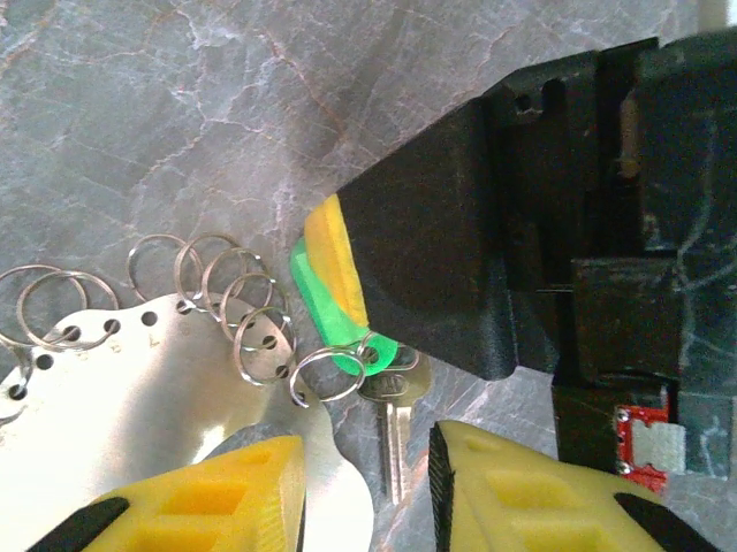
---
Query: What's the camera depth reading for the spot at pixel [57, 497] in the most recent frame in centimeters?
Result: 12.0 cm.
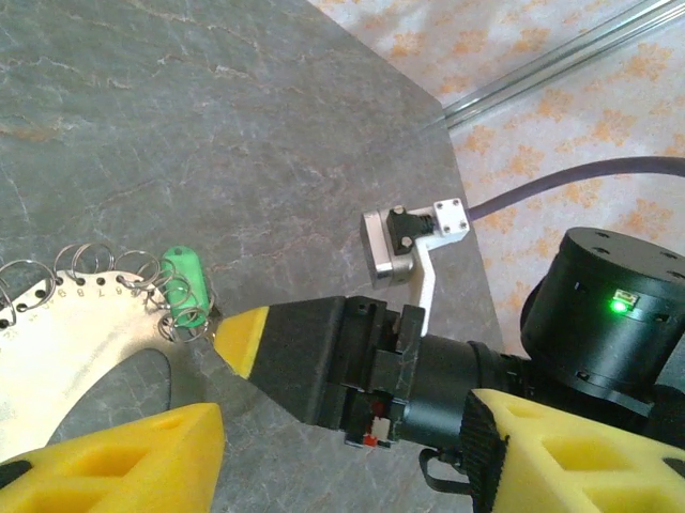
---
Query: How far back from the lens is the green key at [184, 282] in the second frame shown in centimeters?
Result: 25.4 cm.
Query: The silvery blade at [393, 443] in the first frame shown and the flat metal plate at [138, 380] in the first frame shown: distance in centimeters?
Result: 8.0 cm.
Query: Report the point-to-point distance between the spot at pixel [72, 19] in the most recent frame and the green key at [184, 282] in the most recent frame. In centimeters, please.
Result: 16.9 cm.
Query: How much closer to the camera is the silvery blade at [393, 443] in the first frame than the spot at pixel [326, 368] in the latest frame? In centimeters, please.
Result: 4.1 cm.
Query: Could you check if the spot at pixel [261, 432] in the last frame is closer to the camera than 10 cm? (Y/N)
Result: N.
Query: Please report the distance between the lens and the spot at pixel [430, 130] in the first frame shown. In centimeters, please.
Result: 8.6 cm.
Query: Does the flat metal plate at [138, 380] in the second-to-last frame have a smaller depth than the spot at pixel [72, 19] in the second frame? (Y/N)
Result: Y.
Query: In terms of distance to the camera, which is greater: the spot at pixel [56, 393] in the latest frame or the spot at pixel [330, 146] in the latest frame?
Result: The spot at pixel [330, 146] in the latest frame.
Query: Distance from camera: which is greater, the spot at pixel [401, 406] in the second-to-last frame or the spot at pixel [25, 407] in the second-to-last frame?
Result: The spot at pixel [401, 406] in the second-to-last frame.
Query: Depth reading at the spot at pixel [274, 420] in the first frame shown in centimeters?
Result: 13.8 cm.
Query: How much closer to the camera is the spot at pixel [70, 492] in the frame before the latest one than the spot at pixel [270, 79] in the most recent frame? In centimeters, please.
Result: 25.6 cm.
